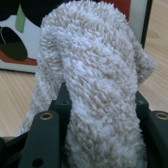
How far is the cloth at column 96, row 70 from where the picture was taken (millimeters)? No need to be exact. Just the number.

77

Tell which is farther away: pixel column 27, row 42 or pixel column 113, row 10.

pixel column 27, row 42

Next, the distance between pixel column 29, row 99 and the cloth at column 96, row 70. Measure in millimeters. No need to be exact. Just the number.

121

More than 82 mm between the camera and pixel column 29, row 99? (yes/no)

yes

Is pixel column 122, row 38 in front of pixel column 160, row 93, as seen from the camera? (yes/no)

yes

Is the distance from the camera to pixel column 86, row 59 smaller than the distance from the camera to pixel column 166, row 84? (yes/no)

yes

